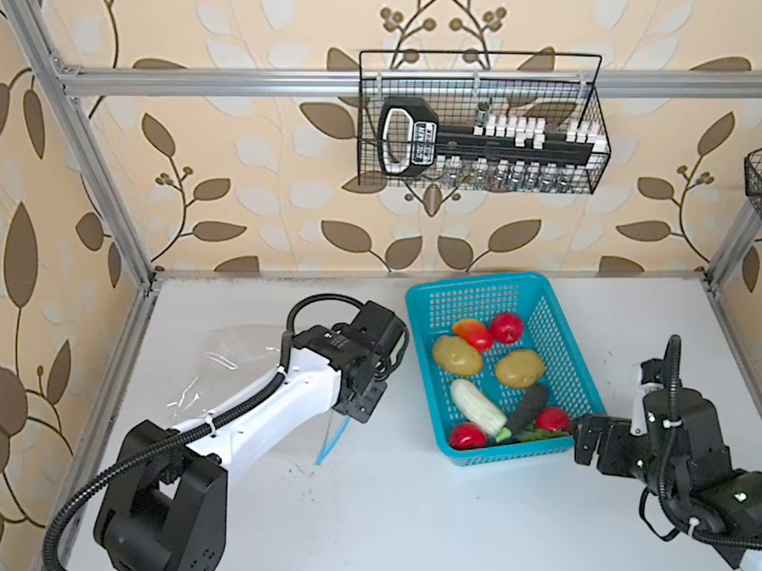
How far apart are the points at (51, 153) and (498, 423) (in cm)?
81.6
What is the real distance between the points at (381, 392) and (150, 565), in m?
0.400
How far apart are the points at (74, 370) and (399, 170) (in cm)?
63.8
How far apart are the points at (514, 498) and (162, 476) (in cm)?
58.4
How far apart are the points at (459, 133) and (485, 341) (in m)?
0.381
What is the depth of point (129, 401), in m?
1.058
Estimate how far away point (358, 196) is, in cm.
110.6
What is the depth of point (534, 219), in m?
1.145
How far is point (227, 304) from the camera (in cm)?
120.3
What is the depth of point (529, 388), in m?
1.030
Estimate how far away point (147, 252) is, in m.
1.230
